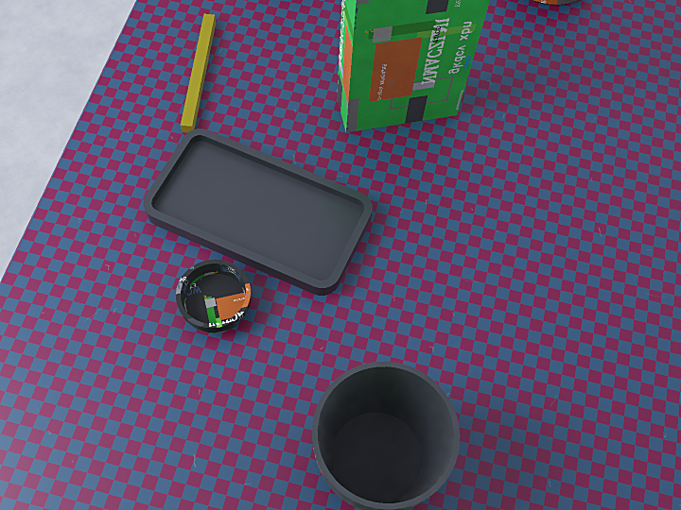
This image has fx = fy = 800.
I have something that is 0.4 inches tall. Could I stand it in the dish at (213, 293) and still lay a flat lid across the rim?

yep

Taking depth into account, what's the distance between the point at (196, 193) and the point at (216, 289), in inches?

3.2

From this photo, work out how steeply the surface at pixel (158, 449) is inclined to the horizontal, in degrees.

0

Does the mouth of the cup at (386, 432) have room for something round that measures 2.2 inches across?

yep

